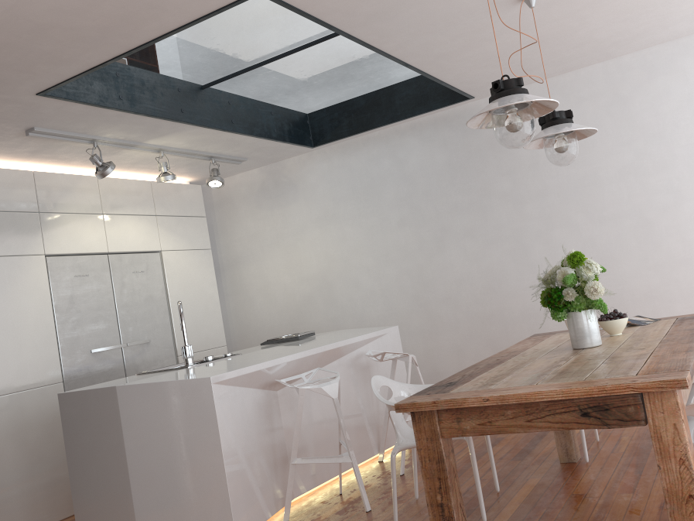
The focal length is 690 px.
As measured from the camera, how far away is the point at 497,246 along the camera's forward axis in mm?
5359

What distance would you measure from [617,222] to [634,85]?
977mm

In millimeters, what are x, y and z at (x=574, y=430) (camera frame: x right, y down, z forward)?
(1311, 981, 3947)

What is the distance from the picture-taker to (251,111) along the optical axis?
533 cm

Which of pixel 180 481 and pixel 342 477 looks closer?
pixel 180 481

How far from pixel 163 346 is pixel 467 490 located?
3.04 m

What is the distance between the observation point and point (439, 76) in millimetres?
4599

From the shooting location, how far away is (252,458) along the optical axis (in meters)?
3.66

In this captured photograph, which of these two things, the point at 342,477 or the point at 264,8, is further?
the point at 342,477

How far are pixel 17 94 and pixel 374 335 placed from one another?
107 inches

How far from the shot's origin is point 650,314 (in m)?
4.82

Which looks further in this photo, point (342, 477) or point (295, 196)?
point (295, 196)

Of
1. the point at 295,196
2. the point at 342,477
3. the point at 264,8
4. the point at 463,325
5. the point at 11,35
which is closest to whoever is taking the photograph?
the point at 11,35

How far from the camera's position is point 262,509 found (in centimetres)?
366

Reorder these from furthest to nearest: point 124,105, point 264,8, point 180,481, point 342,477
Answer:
point 342,477 > point 124,105 > point 264,8 > point 180,481

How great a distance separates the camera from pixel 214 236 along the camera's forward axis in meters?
6.80

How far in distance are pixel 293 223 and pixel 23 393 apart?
2.67 meters

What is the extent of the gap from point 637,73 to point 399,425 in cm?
307

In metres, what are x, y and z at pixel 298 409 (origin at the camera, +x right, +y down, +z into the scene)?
(-0.26, 0.81, 3.74)

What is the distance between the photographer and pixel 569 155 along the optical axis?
3.38 m

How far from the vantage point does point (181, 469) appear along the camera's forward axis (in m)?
3.46

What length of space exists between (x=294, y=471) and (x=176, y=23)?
237cm

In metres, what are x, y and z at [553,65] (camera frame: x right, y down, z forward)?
(1.46, -1.38, 4.80)
